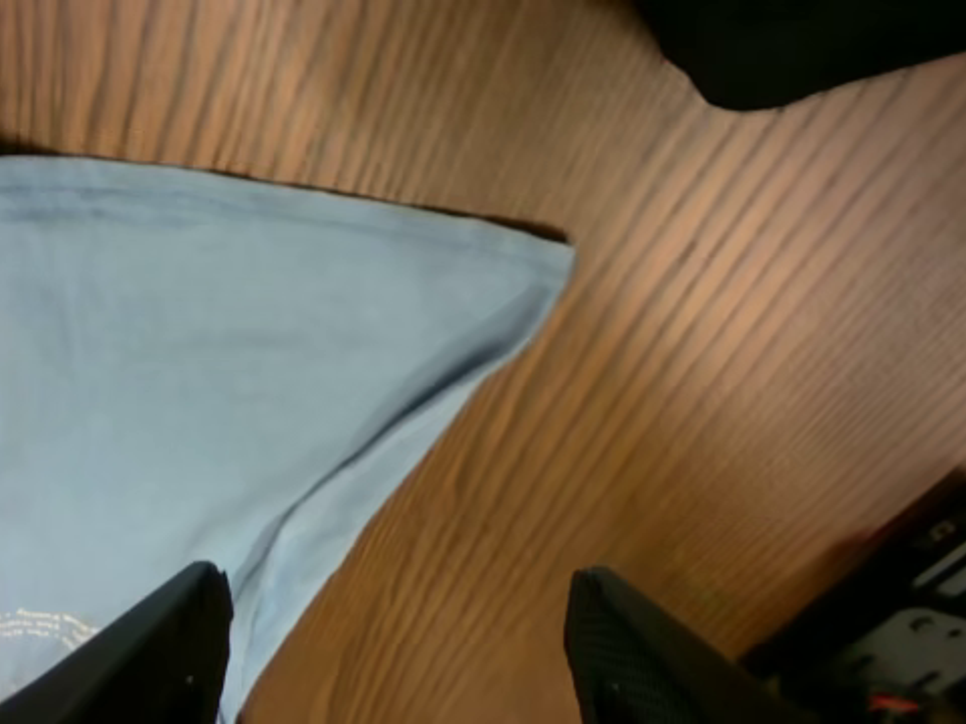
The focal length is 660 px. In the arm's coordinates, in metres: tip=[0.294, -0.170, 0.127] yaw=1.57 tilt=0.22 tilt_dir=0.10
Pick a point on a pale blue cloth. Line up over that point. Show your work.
Pale blue cloth: pixel (123, 369)
Where the gripper would land: (389, 214)
Error right in the image ≈ -0.096 m
Error up in the image ≈ -0.060 m
Image right, in the arm's axes = (cos(yaw), sin(yaw)) = (cos(1.57), sin(1.57)) = (0.001, 1.000)
Image up, in the arm's axes = (-sin(yaw), cos(yaw)) = (-1.000, 0.001)
Move = error right · image right + error up · image up = -0.096 · (0.001, 1.000) + (-0.060) · (-1.000, 0.001) = (0.060, -0.096) m
Goal = tip + move = (0.294, -0.170) + (0.060, -0.096) = (0.354, -0.266) m
Length of the move = √(0.060² + (-0.096)²) = 0.113 m
Lined up before the move (within 0.02 m)? 0.113 ≥ 0.02, so no
